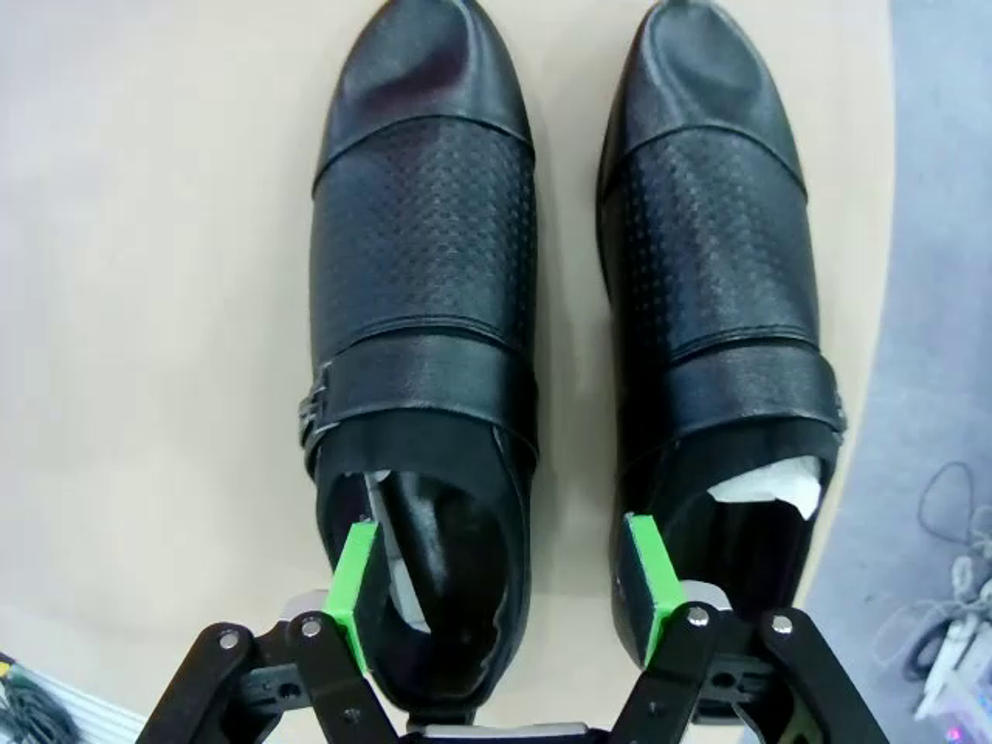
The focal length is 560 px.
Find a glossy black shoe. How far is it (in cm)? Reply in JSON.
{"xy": [419, 411], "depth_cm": 14.6}
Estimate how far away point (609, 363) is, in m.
0.24
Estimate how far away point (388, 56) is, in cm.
18.1
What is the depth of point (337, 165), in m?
0.18
